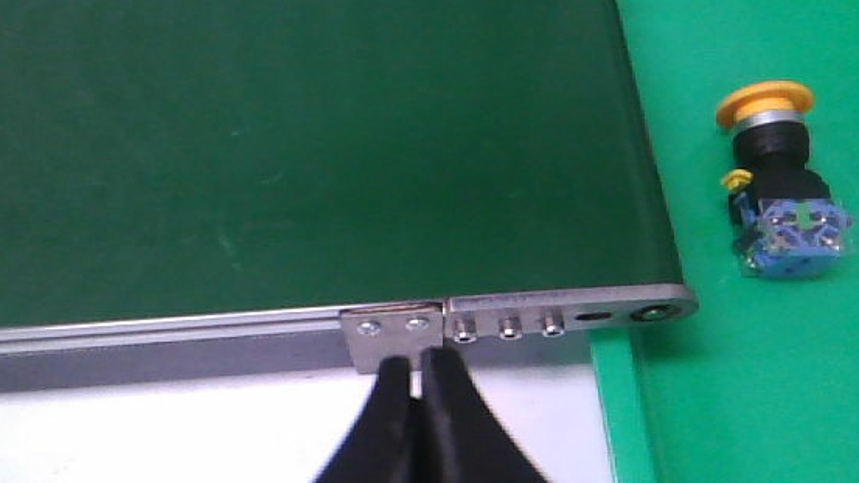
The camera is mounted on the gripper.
How far is it, along the gripper's heading, from the fingertips to the green tray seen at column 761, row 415, in mm?
Around 146 millimeters to go.
left or right for the green tray
Confirmed: right.
